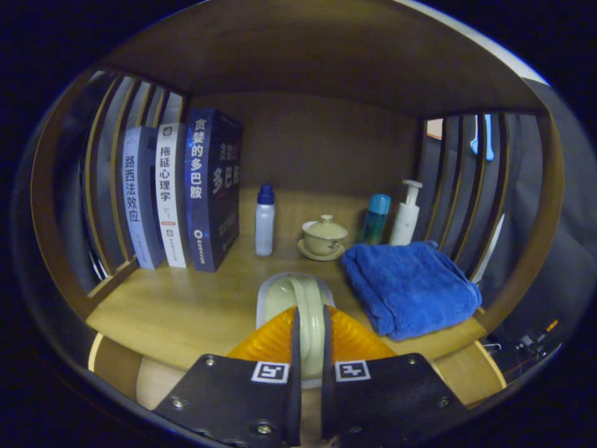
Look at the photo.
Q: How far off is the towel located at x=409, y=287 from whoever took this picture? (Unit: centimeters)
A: 20.5
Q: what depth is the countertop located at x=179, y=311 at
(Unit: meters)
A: 0.199
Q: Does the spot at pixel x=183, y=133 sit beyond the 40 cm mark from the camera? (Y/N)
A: N
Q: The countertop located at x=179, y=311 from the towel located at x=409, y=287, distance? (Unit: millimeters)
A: 284
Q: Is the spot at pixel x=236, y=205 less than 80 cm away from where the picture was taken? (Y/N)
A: Y
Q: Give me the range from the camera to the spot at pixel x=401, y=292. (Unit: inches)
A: 7.7
